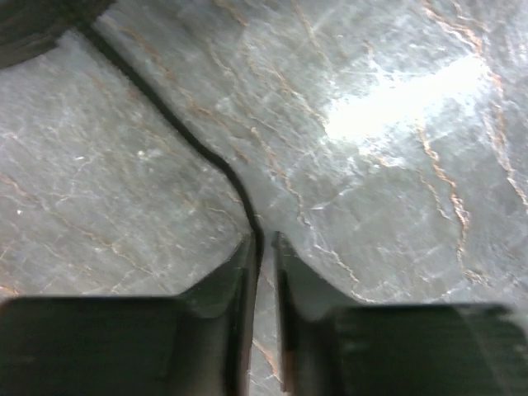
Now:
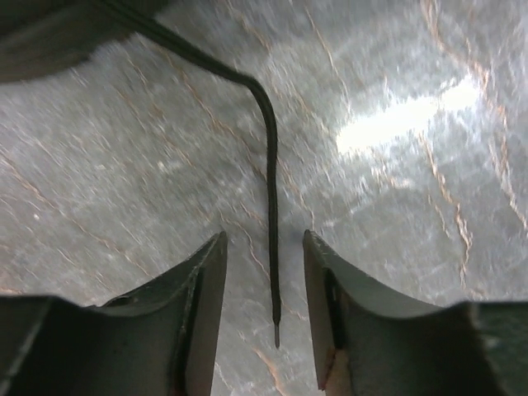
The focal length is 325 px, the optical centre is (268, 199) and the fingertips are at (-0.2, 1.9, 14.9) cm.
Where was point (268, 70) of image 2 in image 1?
[245, 48]
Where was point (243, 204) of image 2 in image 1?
[228, 190]
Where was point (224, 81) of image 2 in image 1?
[199, 61]
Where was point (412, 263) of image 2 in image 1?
[407, 245]
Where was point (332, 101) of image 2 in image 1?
[314, 77]
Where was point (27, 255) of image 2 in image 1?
[14, 251]
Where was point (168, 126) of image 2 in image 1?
[145, 112]
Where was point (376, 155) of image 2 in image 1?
[364, 134]
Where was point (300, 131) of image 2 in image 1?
[282, 112]
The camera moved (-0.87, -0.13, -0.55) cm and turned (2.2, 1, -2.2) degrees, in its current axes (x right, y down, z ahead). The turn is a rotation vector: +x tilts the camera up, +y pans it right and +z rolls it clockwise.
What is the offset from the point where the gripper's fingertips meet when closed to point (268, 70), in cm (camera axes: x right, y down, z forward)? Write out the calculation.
Same point in image 1: (245, 48)
Lens distortion: small
Without the rotation = (245, 48) rotated by (-2.2, -1, 2.2) degrees = (245, 62)
Parallax in x = 245 − 268 = -23 px
Pixels from centre = 245 − 268 = -23 px
Depth = (focal length × move right − pixels from centre × move ahead) / parallax = (325 × (-0.87) − (-23) × (-0.55)) / (-23) = (-282.75 − 12.65) / (-23) = -295.4 / (-23) = 12.8 cm
Right of the camera = (x − centre x) × depth / focal length = (268 − 268) × 12.8 / 325 = 0.0 cm
Down from the camera = (y − centre y) × depth / focal length = (70 − 199) × 12.8 / 325 = -5.1 cm
Offset = (right, down, depth) − fingertips = (0.0, -5.1, 12.8) − (-0.2, 1.9, 14.9) = (0.2, -7.0, -2.1) cm
Between the fingers? no
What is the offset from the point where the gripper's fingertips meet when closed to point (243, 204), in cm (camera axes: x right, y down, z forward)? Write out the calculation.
Same point in image 1: (228, 190)
Lens distortion: small
Without the rotation = (228, 190) rotated by (-2.2, -1, 2.2) degrees = (222, 201)
Parallax in x = 222 − 243 = -21 px
Pixels from centre = 222 − 268 = -46 px
Depth = (focal length × move right − pixels from centre × move ahead) / parallax = (325 × (-0.87) − (-46) × (-0.55)) / (-21) = (-282.75 − 25.3) / (-21) = -308.05 / (-21) = 14.7 cm
Right of the camera = (x − centre x) × depth / focal length = (243 − 268) × 14.7 / 325 = -1.1 cm
Down from the camera = (y − centre y) × depth / focal length = (204 − 199) × 14.7 / 325 = 0.2 cm
Offset = (right, down, depth) − fingertips = (-1.1, 0.2, 14.7) − (-0.2, 1.9, 14.9) = (-0.9, -1.7, -0.2) cm
Between the fingers? maybe
